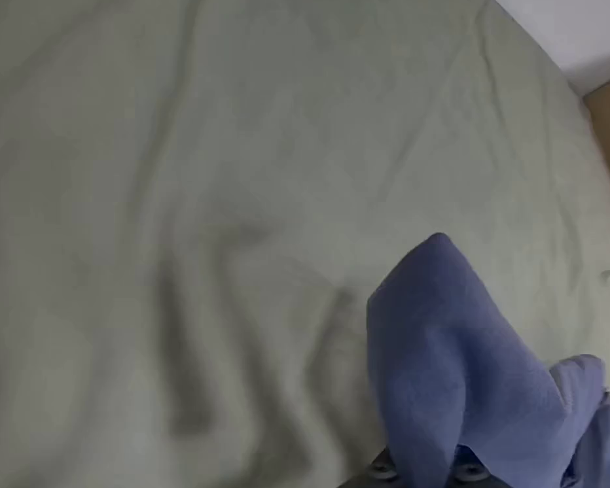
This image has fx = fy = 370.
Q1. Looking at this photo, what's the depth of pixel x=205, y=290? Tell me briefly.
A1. The distance from the camera to pixel x=205, y=290 is 7.2 in.

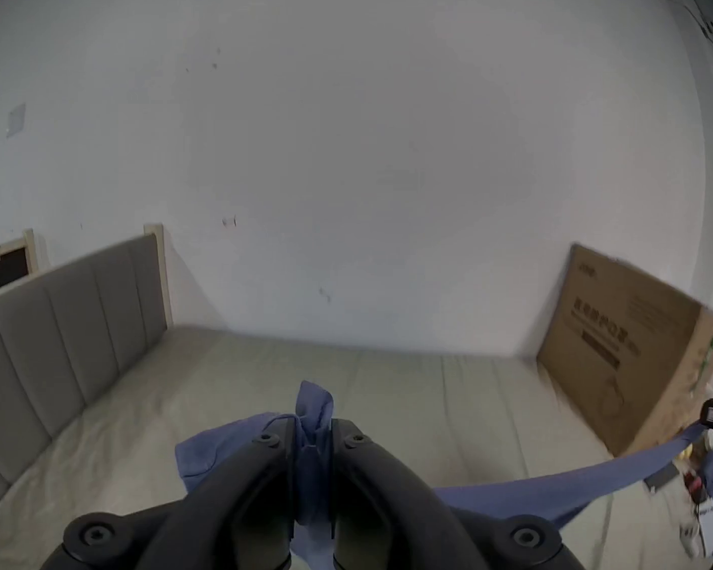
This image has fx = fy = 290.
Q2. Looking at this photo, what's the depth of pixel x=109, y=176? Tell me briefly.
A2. The distance from the camera to pixel x=109, y=176 is 29.2 in.

